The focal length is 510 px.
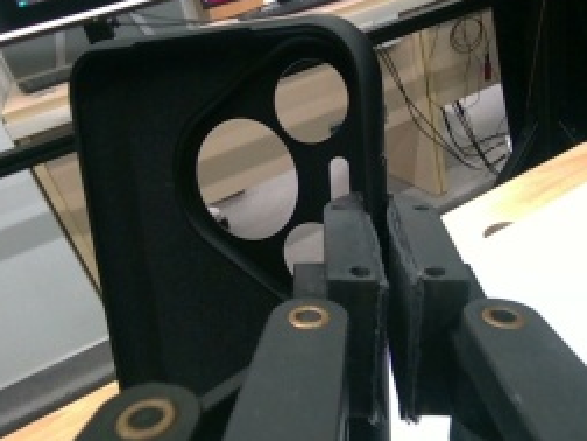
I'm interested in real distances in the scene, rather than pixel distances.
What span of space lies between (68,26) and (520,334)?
173.9 cm

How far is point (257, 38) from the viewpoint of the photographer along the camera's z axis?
0.136 meters

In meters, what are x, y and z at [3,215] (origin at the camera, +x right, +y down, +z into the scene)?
(-0.704, -0.012, 1.266)

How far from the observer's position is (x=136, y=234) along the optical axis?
169mm

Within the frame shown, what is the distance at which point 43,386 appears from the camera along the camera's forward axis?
1447mm

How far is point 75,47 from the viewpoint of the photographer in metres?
1.828

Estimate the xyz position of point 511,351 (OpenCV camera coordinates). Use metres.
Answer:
(0.028, 0.017, 0.063)

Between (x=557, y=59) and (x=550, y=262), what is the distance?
1177 mm

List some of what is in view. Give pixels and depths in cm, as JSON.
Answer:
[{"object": "black phone case", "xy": [203, 232], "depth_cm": 16.4}]

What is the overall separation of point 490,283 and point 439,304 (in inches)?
15.82

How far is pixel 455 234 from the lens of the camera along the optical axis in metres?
0.562

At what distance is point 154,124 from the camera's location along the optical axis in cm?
15.8

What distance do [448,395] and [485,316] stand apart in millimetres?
18

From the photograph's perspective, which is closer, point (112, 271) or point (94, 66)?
point (94, 66)

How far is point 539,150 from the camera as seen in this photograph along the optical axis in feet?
4.983

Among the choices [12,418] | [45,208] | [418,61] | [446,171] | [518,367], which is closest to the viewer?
[518,367]

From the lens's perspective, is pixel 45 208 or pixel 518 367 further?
pixel 45 208

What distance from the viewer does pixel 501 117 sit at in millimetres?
1840
